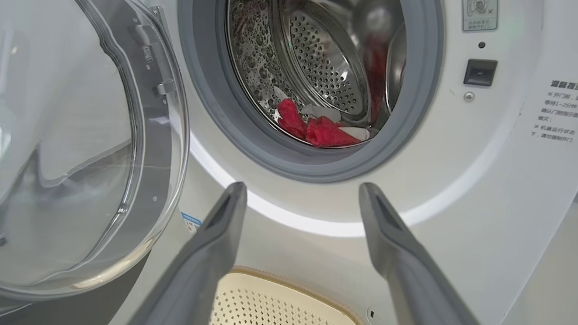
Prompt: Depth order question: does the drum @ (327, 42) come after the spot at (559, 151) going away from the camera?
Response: yes

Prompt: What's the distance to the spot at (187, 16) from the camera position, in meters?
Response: ~0.341 m

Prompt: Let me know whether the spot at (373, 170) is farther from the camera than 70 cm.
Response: no

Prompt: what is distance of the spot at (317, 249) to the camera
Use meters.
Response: ~0.411 m

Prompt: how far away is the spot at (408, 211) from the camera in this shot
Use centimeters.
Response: ~31.7 cm

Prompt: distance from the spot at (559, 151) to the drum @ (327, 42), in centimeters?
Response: ~50.1 cm

